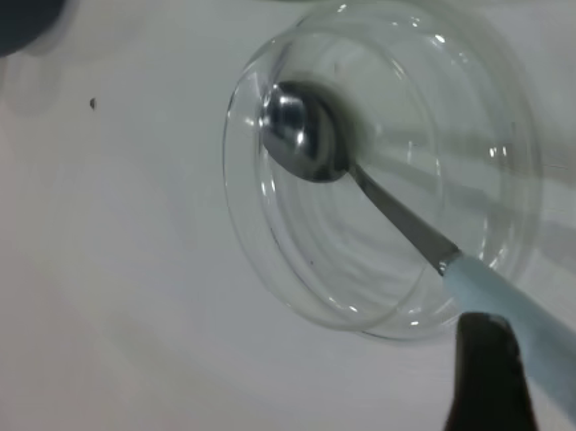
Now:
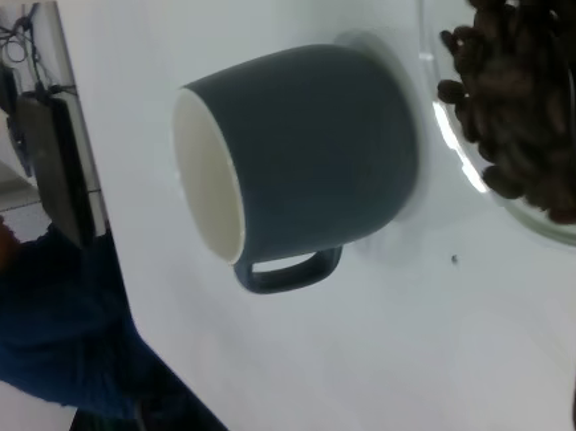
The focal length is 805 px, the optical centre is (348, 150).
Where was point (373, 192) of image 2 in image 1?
[3, 1]
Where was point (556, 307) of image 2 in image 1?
[188, 158]
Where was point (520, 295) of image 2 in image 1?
[155, 145]
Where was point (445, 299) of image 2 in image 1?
[76, 150]
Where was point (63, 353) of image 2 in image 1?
out of view
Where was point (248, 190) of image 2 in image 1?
out of view
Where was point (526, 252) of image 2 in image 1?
[168, 94]
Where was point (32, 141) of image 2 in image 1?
out of view
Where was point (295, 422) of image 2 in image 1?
out of view
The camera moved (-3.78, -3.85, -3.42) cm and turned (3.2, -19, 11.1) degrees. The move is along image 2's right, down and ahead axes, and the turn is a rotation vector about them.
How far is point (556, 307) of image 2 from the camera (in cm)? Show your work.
In image 1: (188, 158)
Lens distortion: small
With the camera's turn undone = (188, 158) rotated by (-3.2, 19, -11.1) degrees = (465, 207)
Shift in y = 207 - 307 = -100 px
Pixels from centre = 207 - 150 = 57 px
Depth = (focal length * move down - pixels from centre * move ahead) / shift = (805 * (-3.85) - 57 * (-3.42)) / (-100) = (-3099.25 - (-194.94)) / (-100) = -2904.31 / (-100) = 29.0 cm
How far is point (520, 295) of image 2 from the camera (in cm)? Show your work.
In image 1: (155, 145)
Lens distortion: small
With the camera's turn undone = (155, 145) rotated by (-3.2, 19, -11.1) degrees = (431, 201)
Shift in y = 201 - 295 = -94 px
Pixels from centre = 201 - 150 = 51 px
Depth = (focal length * move down - pixels from centre * move ahead) / shift = (805 * (-3.85) - 51 * (-3.42)) / (-94) = (-3099.25 - (-174.42)) / (-94) = -2924.83 / (-94) = 31.1 cm
